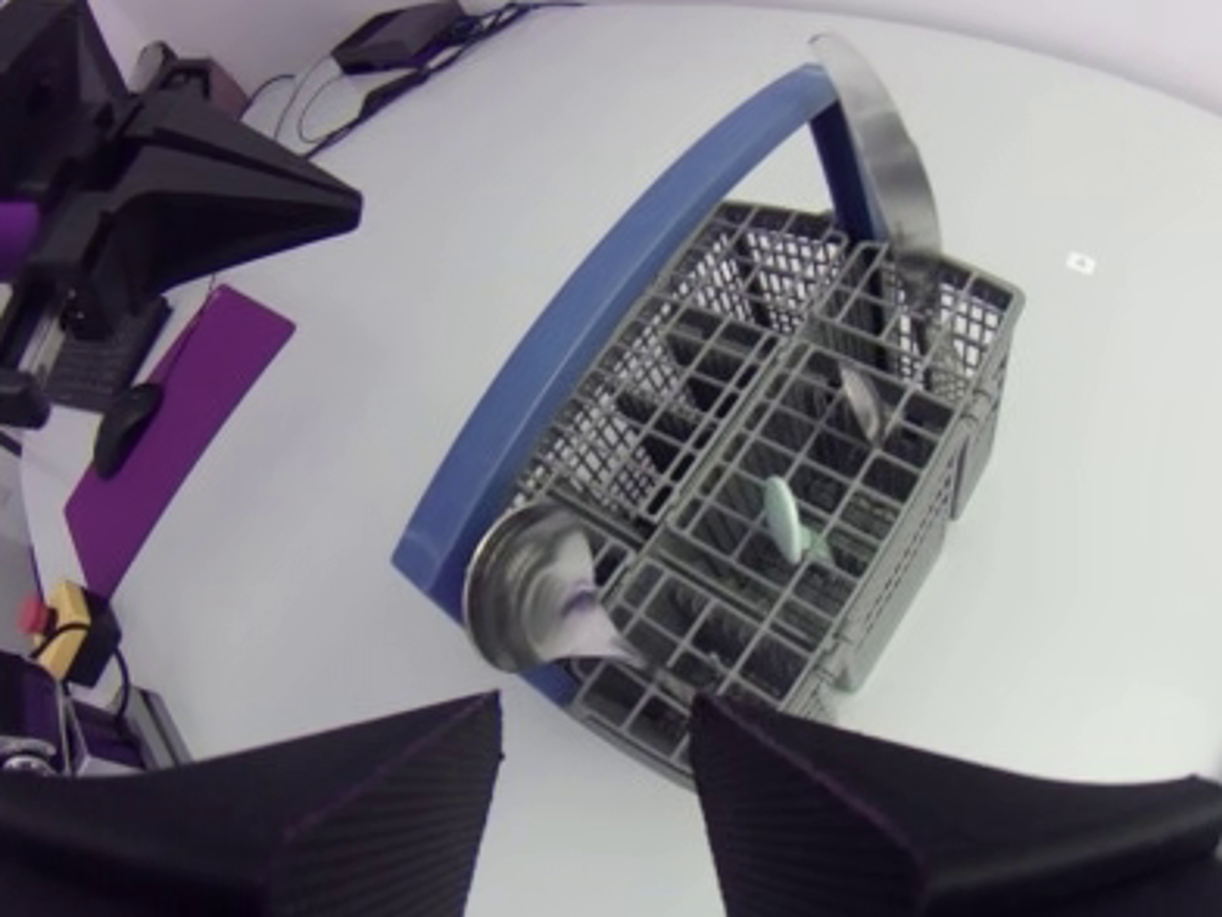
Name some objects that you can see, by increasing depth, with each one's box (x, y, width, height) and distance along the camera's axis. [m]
1. black computer mouse: [94, 384, 68, 93], 0.656 m
2. purple mouse pad: [65, 287, 231, 309], 0.662 m
3. black power adapter: [330, 0, 141, 75], 0.807 m
4. black keyboard: [44, 299, 127, 113], 0.823 m

